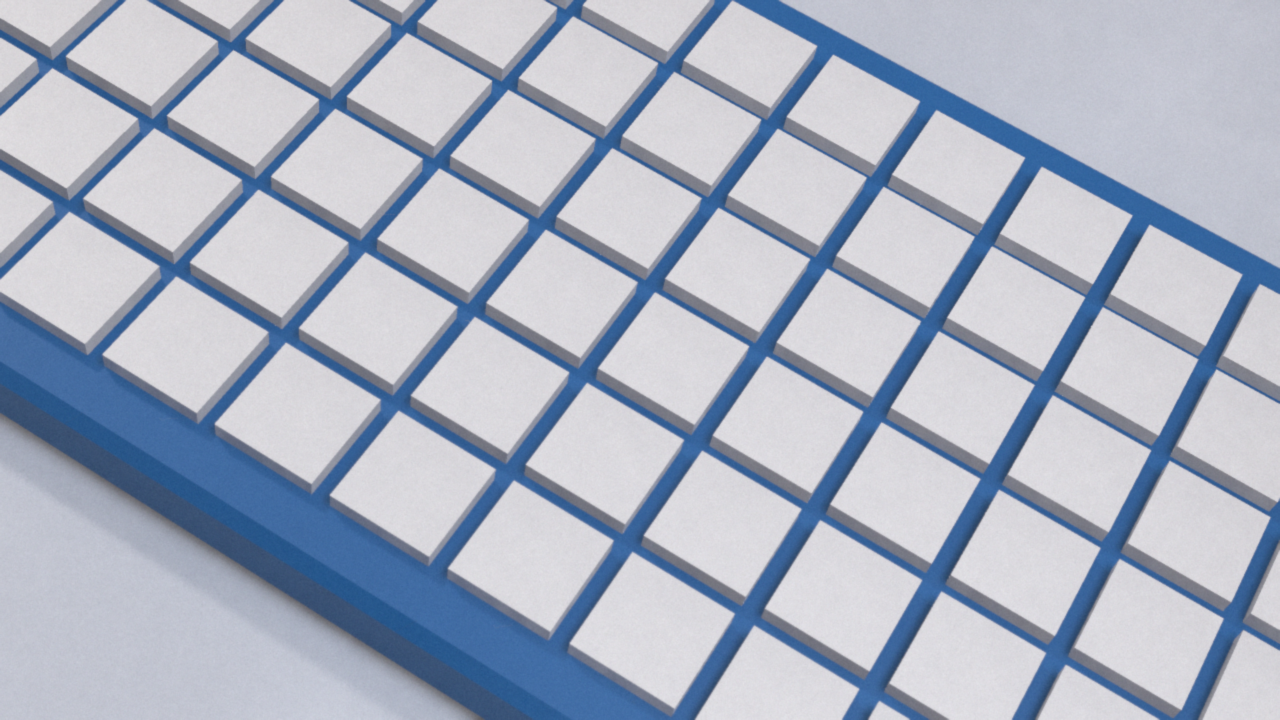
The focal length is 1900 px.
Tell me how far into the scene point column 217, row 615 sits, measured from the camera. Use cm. Approx. 26.1 cm.
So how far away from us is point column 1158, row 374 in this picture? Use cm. Approx. 28.2 cm.
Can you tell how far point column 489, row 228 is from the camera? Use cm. Approx. 28.0 cm.
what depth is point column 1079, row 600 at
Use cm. Approx. 26.3 cm.
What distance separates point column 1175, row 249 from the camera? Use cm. Approx. 29.5 cm.
